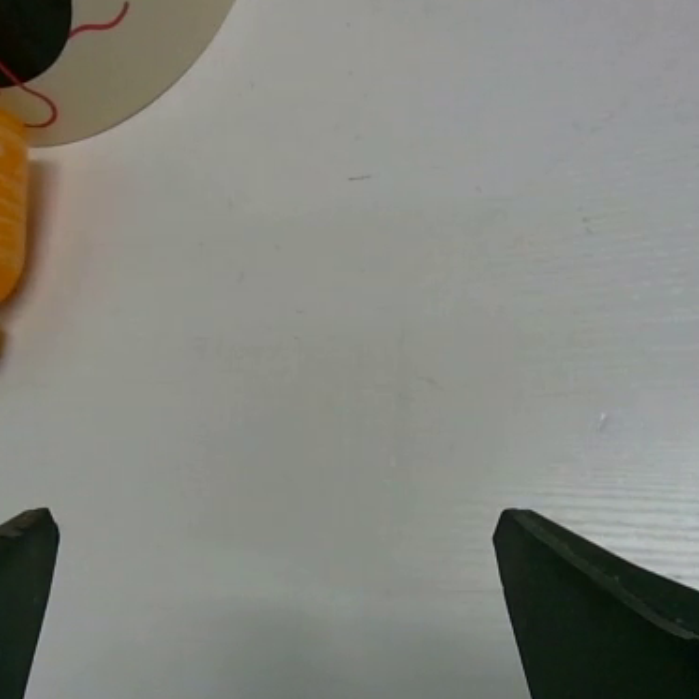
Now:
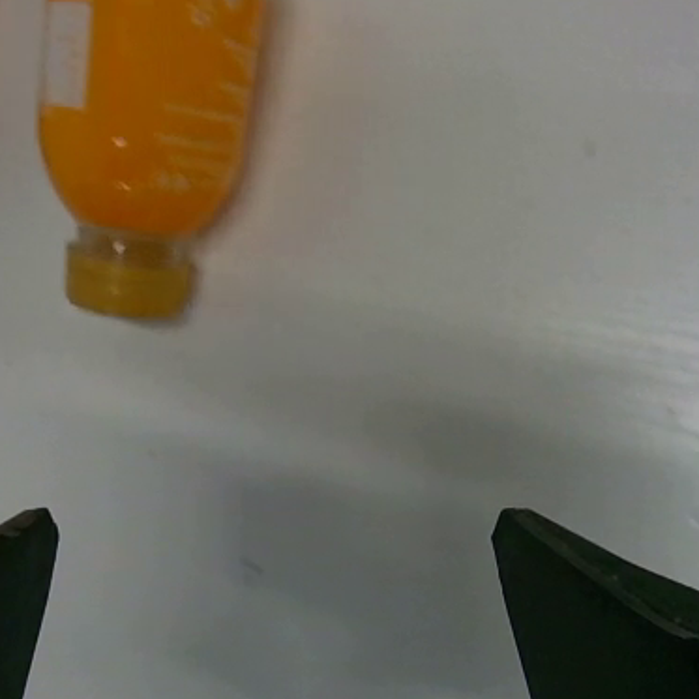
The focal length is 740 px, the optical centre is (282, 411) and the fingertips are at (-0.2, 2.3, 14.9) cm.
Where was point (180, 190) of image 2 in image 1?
out of view
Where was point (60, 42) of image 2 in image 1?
out of view
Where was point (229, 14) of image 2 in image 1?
out of view
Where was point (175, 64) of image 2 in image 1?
out of view
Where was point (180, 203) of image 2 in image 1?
out of view
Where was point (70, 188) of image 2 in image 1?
out of view
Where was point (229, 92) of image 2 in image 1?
[2, 204]
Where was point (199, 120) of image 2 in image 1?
out of view
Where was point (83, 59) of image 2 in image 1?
out of view
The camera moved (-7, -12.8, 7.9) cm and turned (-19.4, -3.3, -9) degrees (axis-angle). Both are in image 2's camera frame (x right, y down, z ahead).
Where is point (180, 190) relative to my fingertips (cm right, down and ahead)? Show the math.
Match in image 1: out of view, so can't triangulate
Estimated depth ~ 21.4 cm
Right of the camera = (x - centre x) * depth / focal length = (180 - 282) * 21.4 / 740 = -2.9 cm
Down from the camera = (y - centre y) * depth / focal length = (190 - 411) * 21.4 / 740 = -6.4 cm
Offset = (right, down, depth) - fingertips = (-2.9, -6.4, 21.4) - (-0.2, 2.3, 14.9) = (-2.7, -8.7, 6.5) cm
Between the fingers? no
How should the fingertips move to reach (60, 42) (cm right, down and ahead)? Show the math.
Match in image 1: out of view, so can't triangulate
Estimated depth ~ 19.9 cm
Right of the camera ~ -6.0 cm
Down from the camera ~ -10.1 cm
Offset = (right, down, depth) - fingertips = (-6.0, -10.1, 19.9) - (-0.2, 2.3, 14.9) = (-5.8, -12.4, 5.0) cm
Between the fingers? no
